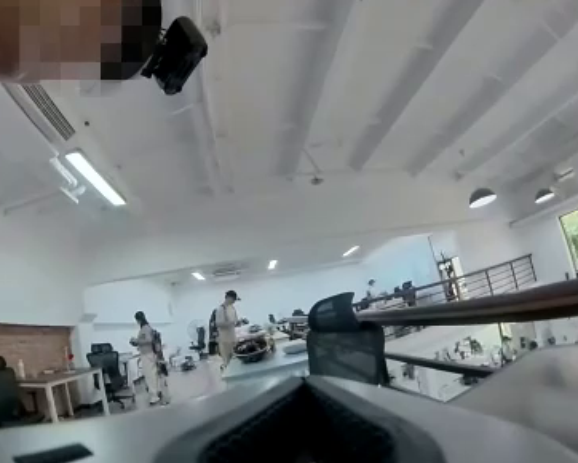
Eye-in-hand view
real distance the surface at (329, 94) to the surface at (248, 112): 104 cm
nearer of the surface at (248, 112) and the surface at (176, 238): the surface at (248, 112)
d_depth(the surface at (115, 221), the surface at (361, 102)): 67 cm
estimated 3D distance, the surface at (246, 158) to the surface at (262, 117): 86 cm
